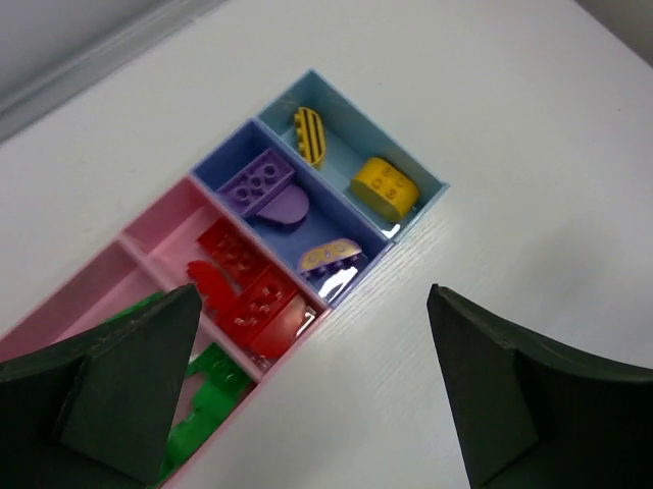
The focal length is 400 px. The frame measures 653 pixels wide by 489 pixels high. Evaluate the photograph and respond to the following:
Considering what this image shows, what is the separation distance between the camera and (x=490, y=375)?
0.094 meters

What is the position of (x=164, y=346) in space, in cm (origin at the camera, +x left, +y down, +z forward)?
(5.0, 3.1, 12.0)

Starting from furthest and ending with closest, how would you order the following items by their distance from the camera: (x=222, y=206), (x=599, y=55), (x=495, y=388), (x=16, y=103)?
1. (x=599, y=55)
2. (x=16, y=103)
3. (x=222, y=206)
4. (x=495, y=388)

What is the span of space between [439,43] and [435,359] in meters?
0.361

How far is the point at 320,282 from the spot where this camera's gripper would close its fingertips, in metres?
0.232

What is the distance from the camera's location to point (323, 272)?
367mm

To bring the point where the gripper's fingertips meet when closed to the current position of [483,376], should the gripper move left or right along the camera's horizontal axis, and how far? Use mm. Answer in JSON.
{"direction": "right", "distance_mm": 45}

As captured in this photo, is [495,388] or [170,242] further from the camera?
[170,242]

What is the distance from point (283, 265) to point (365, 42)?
302mm

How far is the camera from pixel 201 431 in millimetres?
305

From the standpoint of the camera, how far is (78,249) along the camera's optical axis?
1.244ft

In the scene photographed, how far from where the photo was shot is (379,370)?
37.3 centimetres

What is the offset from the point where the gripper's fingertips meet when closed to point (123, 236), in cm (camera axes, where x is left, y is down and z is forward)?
(15.6, -2.5, 16.4)

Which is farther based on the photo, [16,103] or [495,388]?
[16,103]

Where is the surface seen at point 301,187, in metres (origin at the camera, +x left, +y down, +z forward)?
(0.028, -0.054, 0.382)

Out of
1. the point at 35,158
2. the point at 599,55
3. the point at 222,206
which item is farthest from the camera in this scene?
the point at 599,55

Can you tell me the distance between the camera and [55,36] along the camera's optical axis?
43.0cm

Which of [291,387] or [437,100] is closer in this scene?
[291,387]

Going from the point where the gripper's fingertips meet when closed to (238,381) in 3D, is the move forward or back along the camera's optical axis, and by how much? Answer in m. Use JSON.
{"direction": "forward", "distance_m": 0.191}

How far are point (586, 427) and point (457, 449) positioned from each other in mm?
349

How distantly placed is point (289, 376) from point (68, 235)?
25.1cm

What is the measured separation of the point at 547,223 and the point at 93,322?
461 mm

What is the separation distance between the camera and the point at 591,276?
0.412 meters

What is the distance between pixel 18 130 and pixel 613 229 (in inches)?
24.98

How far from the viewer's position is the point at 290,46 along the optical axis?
45.4 centimetres

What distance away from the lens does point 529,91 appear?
0.464m

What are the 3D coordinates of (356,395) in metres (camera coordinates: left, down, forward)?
(-0.024, 0.138, 0.366)
